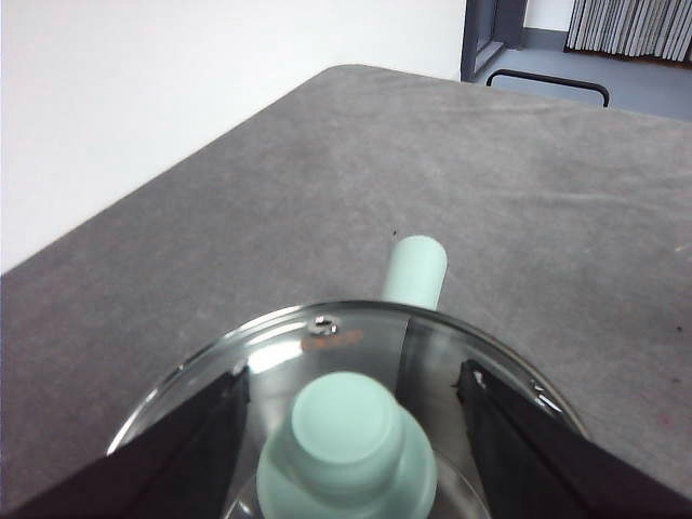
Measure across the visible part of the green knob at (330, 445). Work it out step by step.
Physical size ~ 4.8 cm
Edges: (264, 445), (430, 445)
Size in the image = 430 - 264 = 166 px
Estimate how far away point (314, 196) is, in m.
0.528
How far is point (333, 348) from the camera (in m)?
0.208
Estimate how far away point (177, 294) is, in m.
0.422
